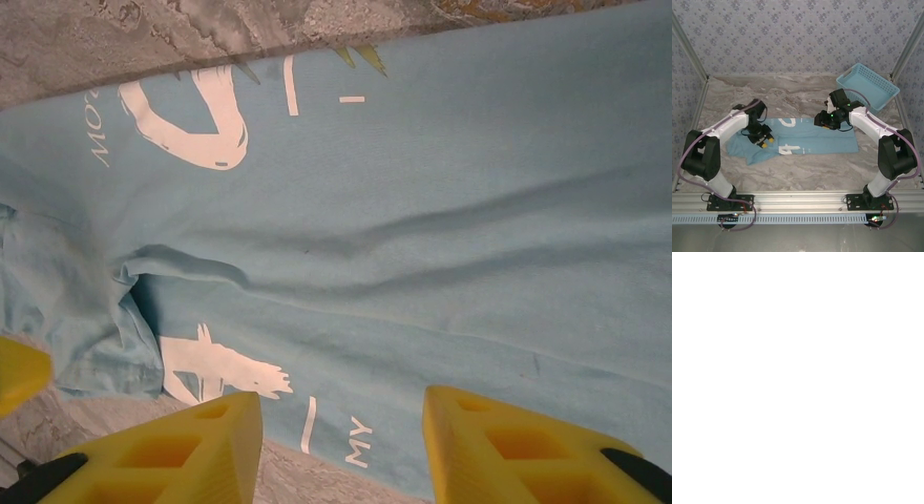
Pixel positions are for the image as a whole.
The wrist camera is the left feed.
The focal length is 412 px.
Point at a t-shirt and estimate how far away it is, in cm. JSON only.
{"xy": [441, 232], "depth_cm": 17.6}
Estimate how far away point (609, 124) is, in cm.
13.9
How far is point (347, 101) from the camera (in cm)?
18.7
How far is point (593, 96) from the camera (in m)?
0.140
